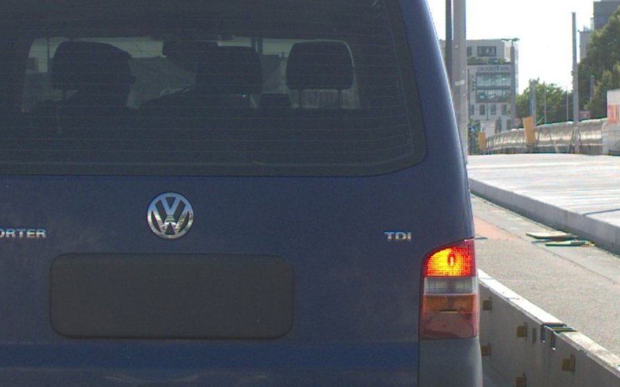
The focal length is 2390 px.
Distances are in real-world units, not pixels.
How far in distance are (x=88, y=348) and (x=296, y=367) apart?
58 cm

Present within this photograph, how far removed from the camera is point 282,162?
22.0 feet

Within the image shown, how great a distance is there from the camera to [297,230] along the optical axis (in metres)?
6.65

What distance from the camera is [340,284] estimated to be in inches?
265

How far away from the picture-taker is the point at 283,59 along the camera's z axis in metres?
6.73

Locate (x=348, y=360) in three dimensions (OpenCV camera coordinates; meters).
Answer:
(0.11, 0.46, 6.70)

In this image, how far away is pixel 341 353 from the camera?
6.74 metres

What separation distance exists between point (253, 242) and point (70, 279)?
555mm

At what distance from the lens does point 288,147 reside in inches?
263

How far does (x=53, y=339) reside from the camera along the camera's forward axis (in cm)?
666

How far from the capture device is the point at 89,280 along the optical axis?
21.9 ft

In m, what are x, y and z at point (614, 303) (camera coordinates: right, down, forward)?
(2.33, 0.84, 18.36)

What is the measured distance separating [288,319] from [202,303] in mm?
250

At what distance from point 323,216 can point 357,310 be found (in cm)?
28

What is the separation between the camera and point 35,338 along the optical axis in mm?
6654

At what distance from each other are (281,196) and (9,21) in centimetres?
93

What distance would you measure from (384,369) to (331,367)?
158mm

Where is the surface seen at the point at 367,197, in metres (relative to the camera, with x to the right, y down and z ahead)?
(0.16, 0.01, 6.68)
